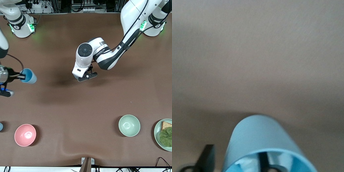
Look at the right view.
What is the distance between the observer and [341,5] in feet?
0.601

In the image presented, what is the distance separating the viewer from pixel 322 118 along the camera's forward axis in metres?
0.211

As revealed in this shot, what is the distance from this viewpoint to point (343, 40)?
0.192m

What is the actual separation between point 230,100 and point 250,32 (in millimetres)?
71

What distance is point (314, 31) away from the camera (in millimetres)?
187

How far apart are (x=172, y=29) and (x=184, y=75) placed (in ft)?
0.147

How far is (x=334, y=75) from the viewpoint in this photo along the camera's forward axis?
20.0cm

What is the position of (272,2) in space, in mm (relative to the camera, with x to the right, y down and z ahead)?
(13, -76, 177)

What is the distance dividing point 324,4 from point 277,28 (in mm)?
48

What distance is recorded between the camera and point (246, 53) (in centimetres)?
18.6

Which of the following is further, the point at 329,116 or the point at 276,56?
the point at 329,116

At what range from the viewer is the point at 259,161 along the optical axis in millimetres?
137

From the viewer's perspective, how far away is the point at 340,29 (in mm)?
189

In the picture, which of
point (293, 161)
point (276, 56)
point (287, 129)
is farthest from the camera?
point (287, 129)

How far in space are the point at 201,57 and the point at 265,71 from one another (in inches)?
2.54

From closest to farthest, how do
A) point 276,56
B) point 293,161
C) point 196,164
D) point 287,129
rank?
point 196,164
point 293,161
point 276,56
point 287,129

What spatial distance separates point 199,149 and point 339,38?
18.6cm

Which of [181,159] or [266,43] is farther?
[181,159]

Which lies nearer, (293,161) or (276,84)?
(293,161)

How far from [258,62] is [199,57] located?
0.057m

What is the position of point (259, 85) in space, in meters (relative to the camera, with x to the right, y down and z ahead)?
(0.002, -0.001, 0.195)

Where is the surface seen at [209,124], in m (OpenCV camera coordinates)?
(-0.052, 0.042, 0.202)

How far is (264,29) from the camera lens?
18.2cm
